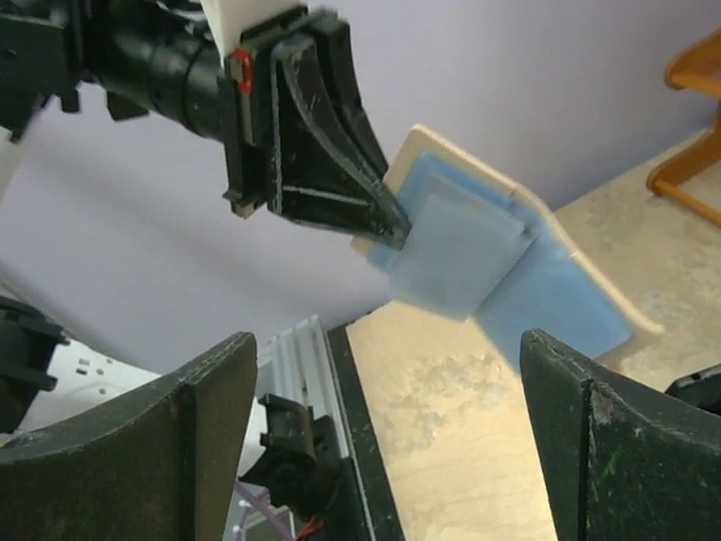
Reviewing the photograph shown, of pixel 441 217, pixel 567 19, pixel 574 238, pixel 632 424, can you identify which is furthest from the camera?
pixel 574 238

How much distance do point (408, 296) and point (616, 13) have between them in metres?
0.56

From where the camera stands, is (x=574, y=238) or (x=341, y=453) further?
(x=574, y=238)

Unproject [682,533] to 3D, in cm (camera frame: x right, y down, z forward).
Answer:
(4.2, 3.5, 6.4)

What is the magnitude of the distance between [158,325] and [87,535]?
75.6 cm

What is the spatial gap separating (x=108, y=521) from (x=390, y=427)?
1.914 feet

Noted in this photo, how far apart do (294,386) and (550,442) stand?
0.66m

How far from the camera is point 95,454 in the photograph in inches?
2.78

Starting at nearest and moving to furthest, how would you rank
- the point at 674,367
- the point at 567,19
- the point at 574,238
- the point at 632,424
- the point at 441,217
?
the point at 632,424 → the point at 441,217 → the point at 674,367 → the point at 567,19 → the point at 574,238

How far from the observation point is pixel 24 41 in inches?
9.95

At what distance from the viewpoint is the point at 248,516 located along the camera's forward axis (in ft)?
2.06

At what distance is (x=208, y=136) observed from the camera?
27.9cm

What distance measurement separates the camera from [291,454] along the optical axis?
504mm

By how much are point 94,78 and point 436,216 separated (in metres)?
0.20

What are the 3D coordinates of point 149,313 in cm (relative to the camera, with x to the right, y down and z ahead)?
(-30.4, 6.3, 76.1)

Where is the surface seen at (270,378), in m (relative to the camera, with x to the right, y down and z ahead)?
(-0.136, 0.164, 0.789)

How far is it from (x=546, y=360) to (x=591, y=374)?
19 mm

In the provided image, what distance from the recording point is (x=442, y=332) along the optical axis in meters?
0.69

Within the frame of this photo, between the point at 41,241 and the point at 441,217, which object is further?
the point at 41,241

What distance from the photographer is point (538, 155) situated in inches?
28.61

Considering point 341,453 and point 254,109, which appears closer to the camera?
point 254,109

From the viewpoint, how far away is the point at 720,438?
0.220 ft

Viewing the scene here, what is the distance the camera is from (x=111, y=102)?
29.4cm
